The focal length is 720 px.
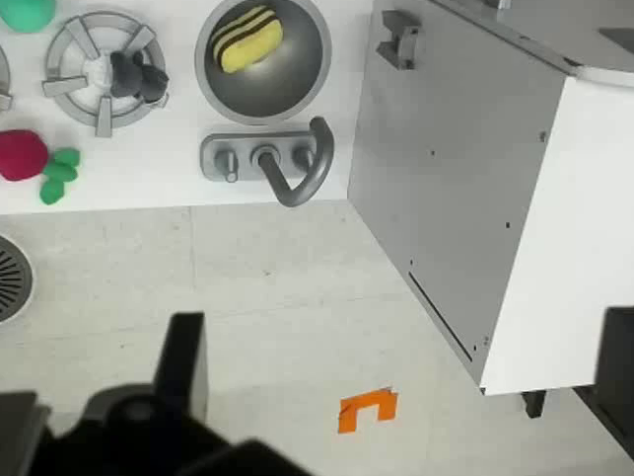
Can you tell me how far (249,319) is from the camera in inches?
63.48

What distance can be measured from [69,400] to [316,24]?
1.098 m

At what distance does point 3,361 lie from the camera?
1.486 metres

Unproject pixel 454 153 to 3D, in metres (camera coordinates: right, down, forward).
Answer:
(0.134, -0.082, 0.721)

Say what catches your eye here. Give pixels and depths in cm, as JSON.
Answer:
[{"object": "faucet", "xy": [291, 196], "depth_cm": 85.8}]

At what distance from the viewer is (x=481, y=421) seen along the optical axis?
2.002 meters

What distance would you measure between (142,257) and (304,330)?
42.4cm

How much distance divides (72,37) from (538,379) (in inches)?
23.50

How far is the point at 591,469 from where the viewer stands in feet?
7.367

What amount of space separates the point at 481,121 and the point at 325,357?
1141mm

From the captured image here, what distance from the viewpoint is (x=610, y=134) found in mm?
580

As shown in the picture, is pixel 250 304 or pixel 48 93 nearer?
pixel 48 93

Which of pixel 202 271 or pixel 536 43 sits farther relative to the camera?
pixel 202 271

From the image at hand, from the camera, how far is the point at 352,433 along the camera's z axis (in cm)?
188.5

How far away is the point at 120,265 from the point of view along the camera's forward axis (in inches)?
57.39

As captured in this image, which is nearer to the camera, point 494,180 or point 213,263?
point 494,180

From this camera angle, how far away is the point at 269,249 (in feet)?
5.033

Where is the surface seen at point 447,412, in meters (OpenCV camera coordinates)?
(0.347, 0.468, 1.944)
